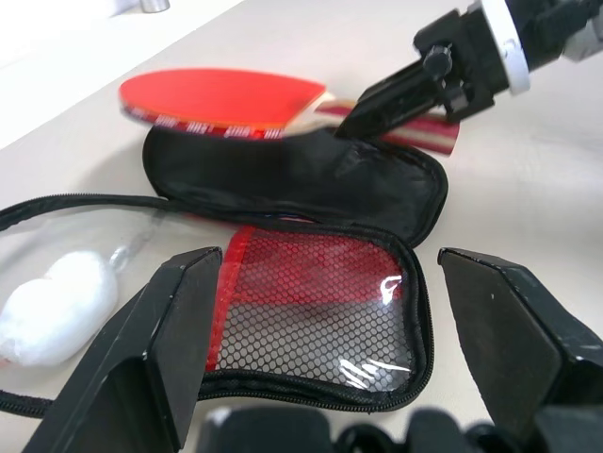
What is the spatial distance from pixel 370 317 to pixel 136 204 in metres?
0.18

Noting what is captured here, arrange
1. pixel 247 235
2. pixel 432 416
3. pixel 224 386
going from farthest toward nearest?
pixel 247 235
pixel 224 386
pixel 432 416

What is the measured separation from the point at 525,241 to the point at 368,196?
10.9 centimetres

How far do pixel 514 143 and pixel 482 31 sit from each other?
15.7 cm

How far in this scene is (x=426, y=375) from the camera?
16.8 cm

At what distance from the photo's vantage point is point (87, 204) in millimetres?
263

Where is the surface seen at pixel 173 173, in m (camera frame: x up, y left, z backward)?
(0.042, 0.097, -0.282)

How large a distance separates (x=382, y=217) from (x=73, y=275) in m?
0.19

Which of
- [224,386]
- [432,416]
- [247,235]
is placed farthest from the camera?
[247,235]

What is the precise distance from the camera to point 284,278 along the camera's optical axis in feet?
0.66

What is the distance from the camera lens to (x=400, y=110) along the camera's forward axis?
0.23m

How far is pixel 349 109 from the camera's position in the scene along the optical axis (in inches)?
10.20

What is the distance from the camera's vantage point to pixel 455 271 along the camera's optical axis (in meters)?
0.10

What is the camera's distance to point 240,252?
215mm

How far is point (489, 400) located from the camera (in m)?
0.08

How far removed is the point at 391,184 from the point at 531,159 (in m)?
0.13

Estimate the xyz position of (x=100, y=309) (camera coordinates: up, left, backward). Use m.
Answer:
(-0.042, 0.105, -0.193)

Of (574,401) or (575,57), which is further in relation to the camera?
(575,57)

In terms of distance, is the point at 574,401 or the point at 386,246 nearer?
the point at 574,401

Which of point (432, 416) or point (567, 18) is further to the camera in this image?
point (567, 18)

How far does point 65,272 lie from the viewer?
19.1 centimetres

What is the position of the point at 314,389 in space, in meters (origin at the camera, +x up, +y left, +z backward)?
(-0.068, -0.006, -0.158)

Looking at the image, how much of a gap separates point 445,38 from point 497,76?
36 millimetres
